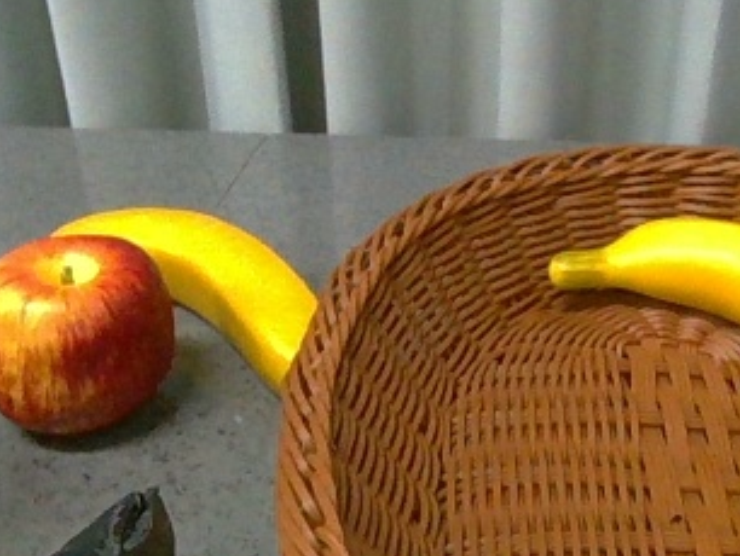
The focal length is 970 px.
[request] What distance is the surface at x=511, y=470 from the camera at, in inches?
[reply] About 12.7in
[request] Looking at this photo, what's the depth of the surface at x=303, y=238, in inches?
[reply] About 20.1in
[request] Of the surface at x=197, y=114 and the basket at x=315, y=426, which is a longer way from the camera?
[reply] The surface at x=197, y=114
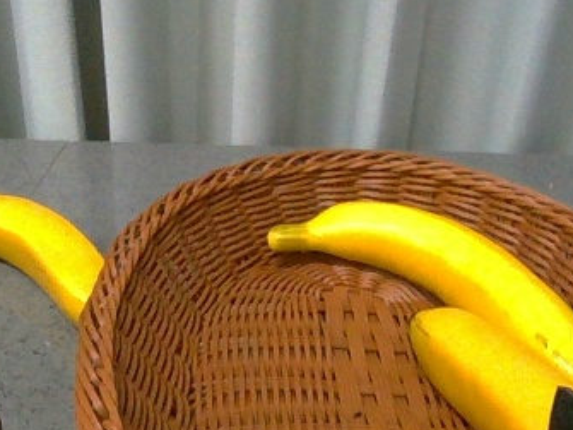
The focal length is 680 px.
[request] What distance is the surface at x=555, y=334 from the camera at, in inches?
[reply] About 12.5in
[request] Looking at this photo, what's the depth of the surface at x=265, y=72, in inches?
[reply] About 24.6in
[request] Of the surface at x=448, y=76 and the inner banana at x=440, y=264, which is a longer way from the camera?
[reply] The surface at x=448, y=76
